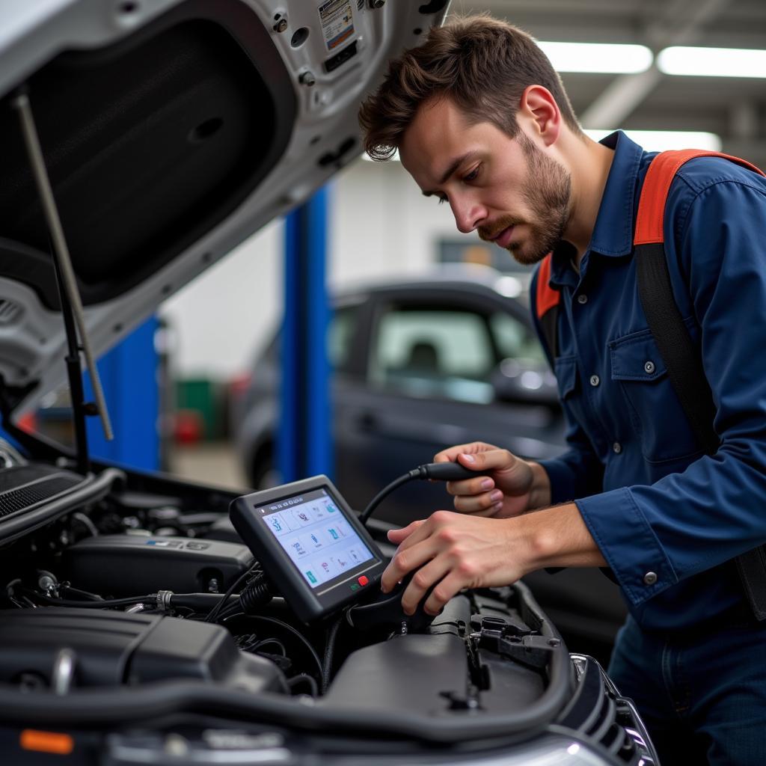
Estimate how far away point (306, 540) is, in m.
1.126
